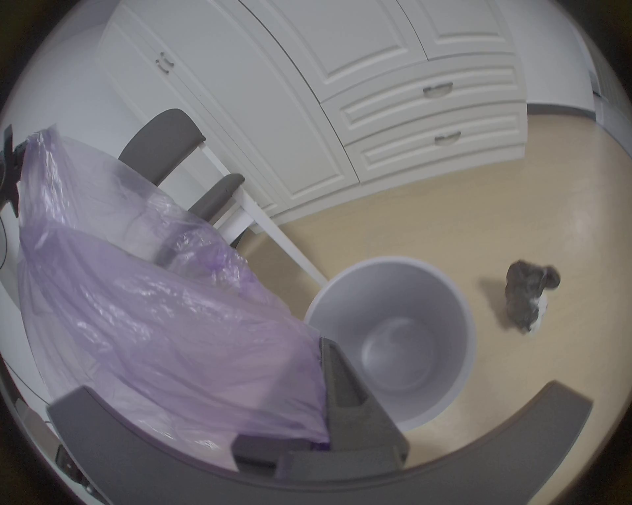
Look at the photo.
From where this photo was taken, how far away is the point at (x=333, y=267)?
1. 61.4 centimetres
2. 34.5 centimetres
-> 1.
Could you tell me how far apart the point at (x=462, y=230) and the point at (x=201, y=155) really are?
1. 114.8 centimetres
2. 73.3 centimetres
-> 1.
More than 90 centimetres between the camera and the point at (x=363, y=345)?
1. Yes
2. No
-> 2.
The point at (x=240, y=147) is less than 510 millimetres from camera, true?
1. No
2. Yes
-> 1.
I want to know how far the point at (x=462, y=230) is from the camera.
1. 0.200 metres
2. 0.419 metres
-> 2.
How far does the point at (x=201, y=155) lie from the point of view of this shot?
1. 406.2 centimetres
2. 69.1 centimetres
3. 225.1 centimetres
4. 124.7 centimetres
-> 2.
